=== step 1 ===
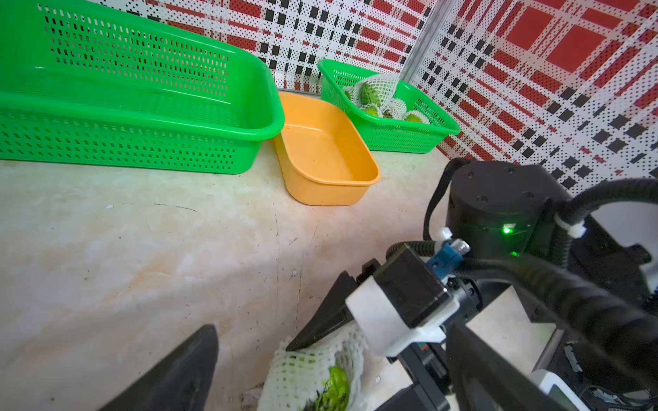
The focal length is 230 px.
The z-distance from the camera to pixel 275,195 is 37.0 centimetres.
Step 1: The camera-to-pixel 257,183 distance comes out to 37.3 centimetres.
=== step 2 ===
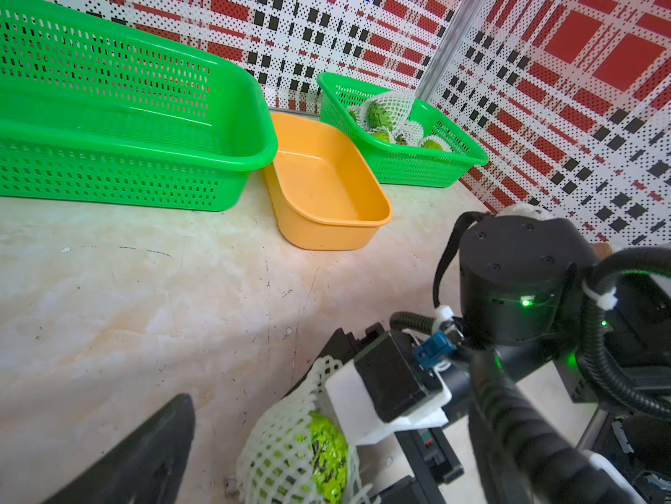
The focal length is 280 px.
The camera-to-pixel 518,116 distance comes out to 68.0 centimetres.
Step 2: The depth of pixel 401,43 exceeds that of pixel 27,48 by 37.8 centimetres.
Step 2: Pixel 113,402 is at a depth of 20.6 centimetres.
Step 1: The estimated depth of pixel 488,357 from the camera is 7.3 centimetres.
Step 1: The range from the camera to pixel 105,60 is 38.0 centimetres.
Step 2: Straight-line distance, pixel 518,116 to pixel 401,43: 33.3 centimetres.
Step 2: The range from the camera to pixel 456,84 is 78.5 centimetres.
